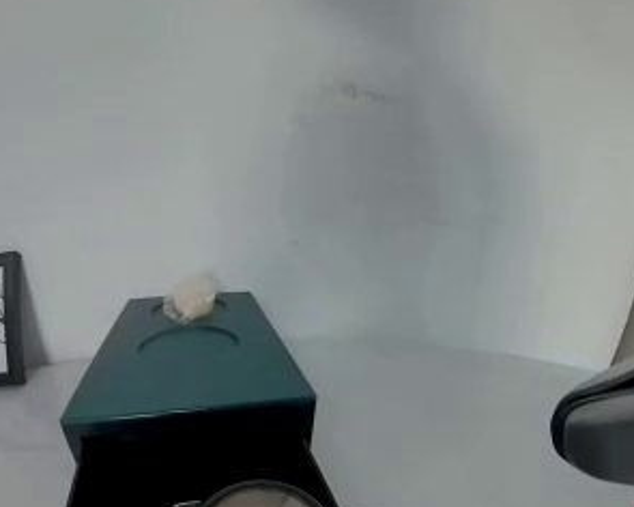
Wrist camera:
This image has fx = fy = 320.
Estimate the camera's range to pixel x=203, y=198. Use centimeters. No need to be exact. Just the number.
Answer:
36
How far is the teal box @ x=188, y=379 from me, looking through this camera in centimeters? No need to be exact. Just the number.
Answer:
18
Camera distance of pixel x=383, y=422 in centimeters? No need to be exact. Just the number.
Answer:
26
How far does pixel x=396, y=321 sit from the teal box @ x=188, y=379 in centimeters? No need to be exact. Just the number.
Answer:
35
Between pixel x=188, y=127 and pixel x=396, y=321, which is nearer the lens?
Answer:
pixel x=188, y=127
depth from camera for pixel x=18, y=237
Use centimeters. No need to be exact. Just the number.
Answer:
28
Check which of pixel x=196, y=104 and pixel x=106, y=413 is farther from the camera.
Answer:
pixel x=196, y=104
